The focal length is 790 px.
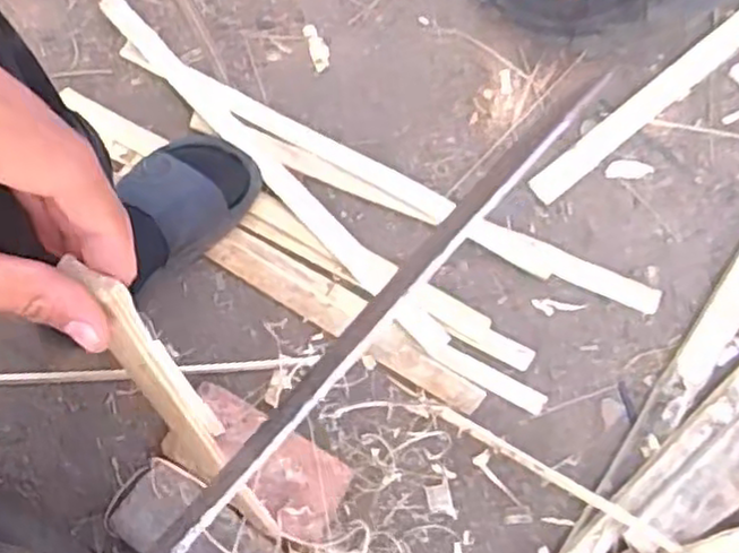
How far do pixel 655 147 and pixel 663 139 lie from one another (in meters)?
0.013

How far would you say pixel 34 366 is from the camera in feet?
2.510

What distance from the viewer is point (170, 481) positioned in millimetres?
703

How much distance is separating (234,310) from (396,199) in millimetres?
212

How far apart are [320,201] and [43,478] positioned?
0.414m

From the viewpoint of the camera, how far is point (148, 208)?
2.553 ft

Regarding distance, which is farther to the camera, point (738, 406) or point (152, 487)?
point (738, 406)

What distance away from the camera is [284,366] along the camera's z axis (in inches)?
31.82

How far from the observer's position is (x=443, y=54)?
970 millimetres

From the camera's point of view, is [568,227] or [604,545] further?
[568,227]

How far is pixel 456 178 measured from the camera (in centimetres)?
91.8

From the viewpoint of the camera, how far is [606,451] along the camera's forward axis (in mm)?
844

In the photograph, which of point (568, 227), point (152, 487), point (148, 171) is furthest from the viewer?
point (568, 227)

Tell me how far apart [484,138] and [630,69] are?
0.180 metres

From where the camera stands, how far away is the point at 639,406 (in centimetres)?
86.4

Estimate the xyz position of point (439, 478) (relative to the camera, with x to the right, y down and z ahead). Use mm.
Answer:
(67, 206, 811)

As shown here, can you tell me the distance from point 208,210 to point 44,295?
1.840 ft

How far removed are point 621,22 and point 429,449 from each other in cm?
42.9

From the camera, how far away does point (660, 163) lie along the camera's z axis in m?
0.960

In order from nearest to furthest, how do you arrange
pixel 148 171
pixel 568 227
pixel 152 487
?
pixel 152 487, pixel 148 171, pixel 568 227

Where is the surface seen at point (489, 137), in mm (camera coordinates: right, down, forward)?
(124, -150, 943)

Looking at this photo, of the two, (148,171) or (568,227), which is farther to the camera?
(568,227)

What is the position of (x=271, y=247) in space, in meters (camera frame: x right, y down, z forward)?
(-0.108, -0.030, 0.846)
